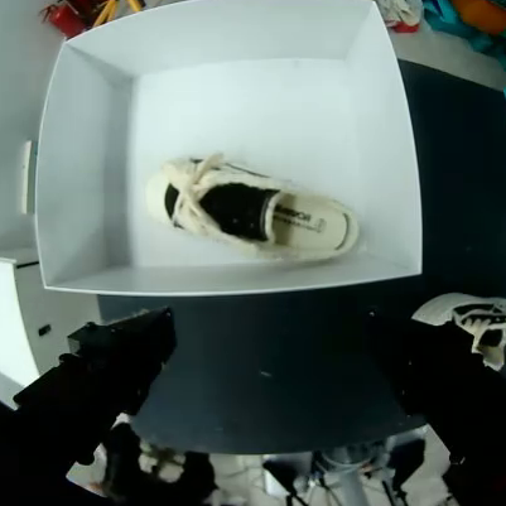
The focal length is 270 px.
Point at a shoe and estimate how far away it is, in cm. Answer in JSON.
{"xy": [215, 200], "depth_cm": 28.0}
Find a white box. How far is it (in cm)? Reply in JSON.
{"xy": [279, 81], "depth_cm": 34.1}
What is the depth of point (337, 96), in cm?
34.2
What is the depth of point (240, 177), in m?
0.27
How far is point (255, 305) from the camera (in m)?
0.35
